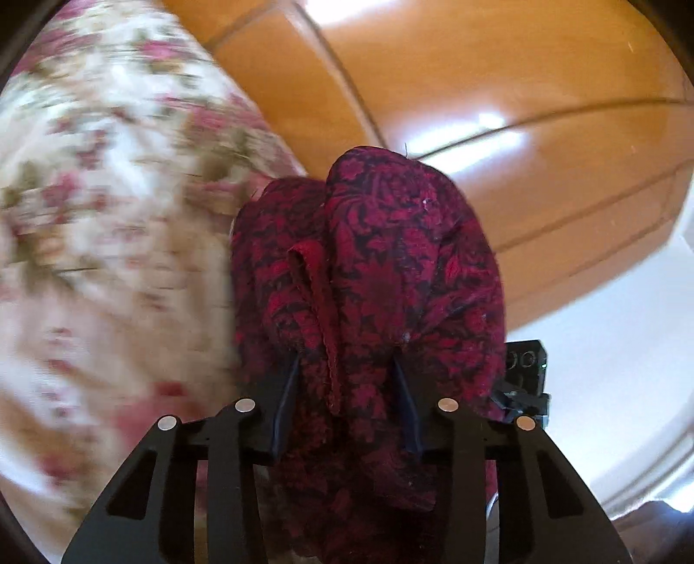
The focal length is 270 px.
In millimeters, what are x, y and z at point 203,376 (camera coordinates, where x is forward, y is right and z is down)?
(126, -78, 47)

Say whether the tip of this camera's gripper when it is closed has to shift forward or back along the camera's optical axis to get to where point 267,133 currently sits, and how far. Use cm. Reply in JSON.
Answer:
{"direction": "forward", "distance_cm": 16.4}

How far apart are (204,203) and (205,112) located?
10.9 centimetres

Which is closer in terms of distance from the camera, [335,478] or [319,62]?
[335,478]

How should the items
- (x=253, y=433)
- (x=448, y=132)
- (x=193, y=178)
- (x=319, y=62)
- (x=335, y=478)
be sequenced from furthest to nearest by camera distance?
(x=448, y=132) > (x=319, y=62) > (x=193, y=178) > (x=335, y=478) > (x=253, y=433)

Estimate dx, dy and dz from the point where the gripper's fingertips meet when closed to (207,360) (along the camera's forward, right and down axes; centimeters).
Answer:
(0.3, -7.8, 0.5)

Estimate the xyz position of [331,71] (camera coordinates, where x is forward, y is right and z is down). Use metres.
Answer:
(0.325, -0.024, -0.350)

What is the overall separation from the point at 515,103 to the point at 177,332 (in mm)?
625

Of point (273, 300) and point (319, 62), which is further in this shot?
point (319, 62)

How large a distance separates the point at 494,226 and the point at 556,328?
94.7 centimetres

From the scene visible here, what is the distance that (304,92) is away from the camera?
1.151 feet

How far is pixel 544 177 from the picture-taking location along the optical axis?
0.494 metres

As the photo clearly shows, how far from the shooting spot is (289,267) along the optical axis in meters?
0.128

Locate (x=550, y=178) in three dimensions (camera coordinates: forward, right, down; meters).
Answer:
(0.494, 0.522, -0.284)

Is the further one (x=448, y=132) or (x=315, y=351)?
(x=448, y=132)

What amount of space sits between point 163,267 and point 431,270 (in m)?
0.142

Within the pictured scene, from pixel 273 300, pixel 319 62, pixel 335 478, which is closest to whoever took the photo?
pixel 335 478

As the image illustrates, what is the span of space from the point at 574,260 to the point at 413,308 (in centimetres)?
109.9

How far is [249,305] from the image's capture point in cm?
14.3

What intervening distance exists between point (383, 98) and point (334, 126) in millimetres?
100

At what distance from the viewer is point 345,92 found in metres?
0.358

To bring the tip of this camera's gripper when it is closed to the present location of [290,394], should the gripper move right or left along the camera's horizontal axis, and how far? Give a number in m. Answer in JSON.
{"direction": "left", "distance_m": 0.019}

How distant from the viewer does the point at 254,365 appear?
12.8cm

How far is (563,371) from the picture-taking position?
1015mm

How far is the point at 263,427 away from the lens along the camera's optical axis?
2.70 inches

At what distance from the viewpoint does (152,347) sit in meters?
0.102

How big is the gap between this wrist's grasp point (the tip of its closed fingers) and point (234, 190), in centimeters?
17.4
